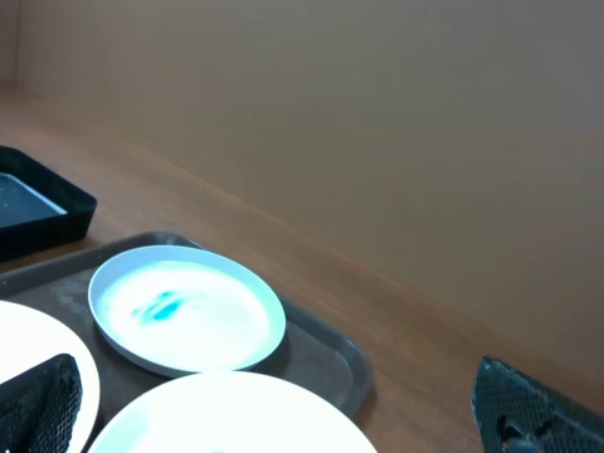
Between the point at [18, 193] and the point at [102, 264], the one more in the foreground is the point at [102, 264].
In this image, the depth of the point at [81, 147] is roughly 67.7 centimeters.
The depth of the point at [383, 136] is 59.7 centimeters.
The estimated depth of the point at [443, 300] from the camera is 61.7 centimeters.
Looking through the camera, the point at [257, 305] is about 43.3 centimeters away.
The z-distance from the camera to the point at [8, 30] is 82.6 centimeters.
